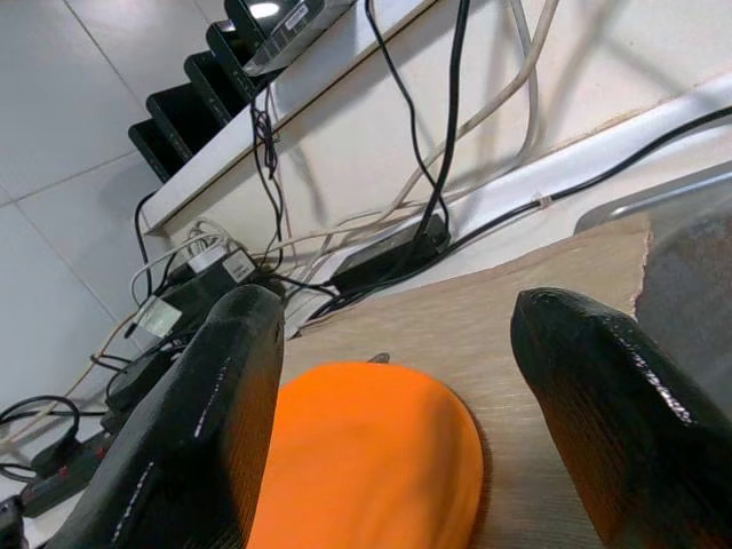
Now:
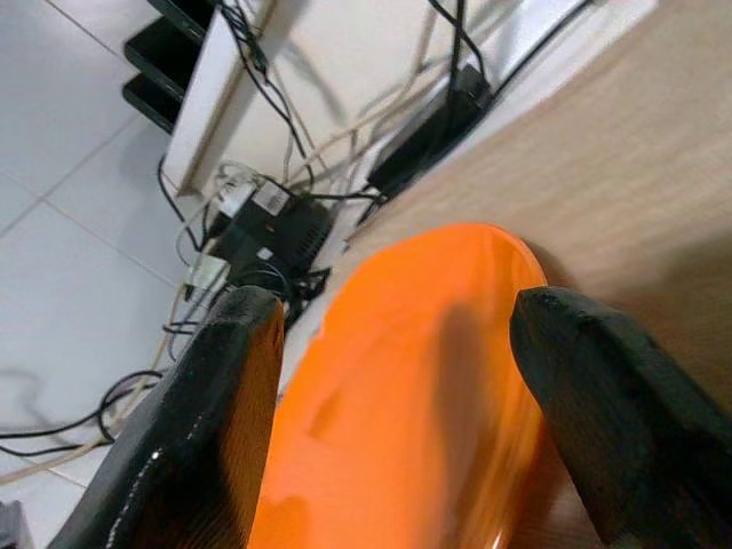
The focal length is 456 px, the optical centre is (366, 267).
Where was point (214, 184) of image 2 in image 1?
[187, 236]
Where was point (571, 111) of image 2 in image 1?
[501, 288]
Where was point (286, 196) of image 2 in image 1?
[252, 268]
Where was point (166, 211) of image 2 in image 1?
[132, 246]
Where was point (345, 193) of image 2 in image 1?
[306, 281]
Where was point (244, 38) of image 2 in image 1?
[262, 136]
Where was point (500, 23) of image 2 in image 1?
[467, 193]
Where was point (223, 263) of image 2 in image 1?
[175, 312]
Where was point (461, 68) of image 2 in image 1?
[432, 215]
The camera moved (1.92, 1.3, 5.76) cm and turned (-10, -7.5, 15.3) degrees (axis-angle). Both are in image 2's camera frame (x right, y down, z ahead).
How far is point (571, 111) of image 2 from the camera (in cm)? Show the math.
Match in image 1: (501, 288)
Lens distortion: small
Without the rotation = (501, 288) rotated by (10, 7.5, -15.3) degrees = (561, 161)
Disparity in y = 161 - 111 = 50 px
Pixels from centre = 161 - 267 = -106 px
Depth = (focal length × move down - pixels from centre × move ahead) / disparity = (456 × 1.3 - (-106) × 5.76) / 50 = (592.8 - (-610.56)) / 50 = 1203.36 / 50 = 24.1 cm
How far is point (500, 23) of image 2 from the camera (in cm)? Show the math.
Match in image 1: (467, 193)
Lens distortion: small
Without the rotation = (467, 193) rotated by (10, 7.5, -15.3) degrees = (501, 69)
Disparity in y = 69 - 23 = 46 px
Pixels from centre = 69 - 267 = -198 px
Depth = (focal length × move down - pixels from centre × move ahead) / disparity = (456 × 1.3 - (-198) × 5.76) / 46 = (592.8 - (-1140.48)) / 46 = 1733.28 / 46 = 37.7 cm
